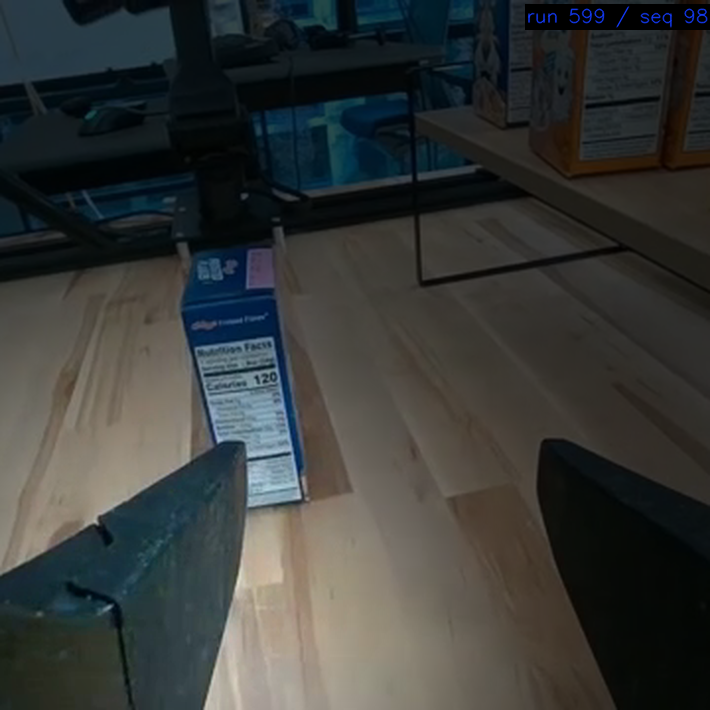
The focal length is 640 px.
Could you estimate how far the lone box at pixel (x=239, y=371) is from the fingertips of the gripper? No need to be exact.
20 centimetres
